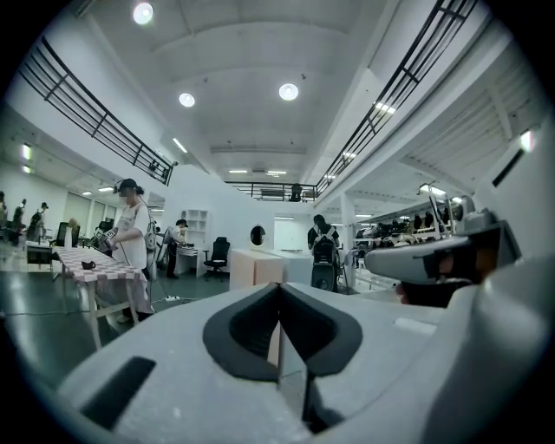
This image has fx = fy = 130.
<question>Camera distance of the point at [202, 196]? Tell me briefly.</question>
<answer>Estimated at 3.79 meters.</answer>
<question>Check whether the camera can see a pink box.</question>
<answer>Yes.</answer>
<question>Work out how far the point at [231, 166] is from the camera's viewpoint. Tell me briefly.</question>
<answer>Close to 7.99 meters.</answer>
